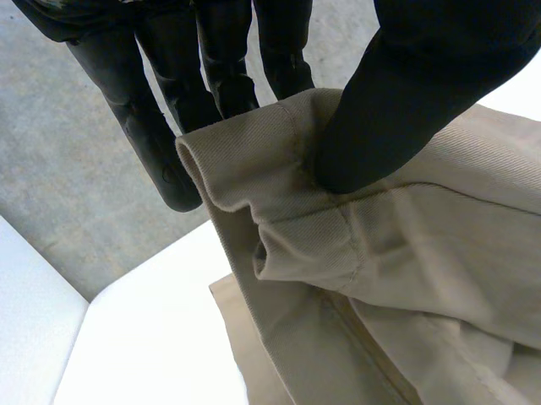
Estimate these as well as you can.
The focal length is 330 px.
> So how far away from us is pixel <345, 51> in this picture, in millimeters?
roughly 732 mm
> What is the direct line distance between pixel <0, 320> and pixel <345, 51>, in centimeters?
roughly 78.7 cm
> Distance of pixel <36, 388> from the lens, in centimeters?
roughly 43.7 cm
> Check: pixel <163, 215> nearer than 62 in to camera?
yes
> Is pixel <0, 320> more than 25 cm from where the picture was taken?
yes
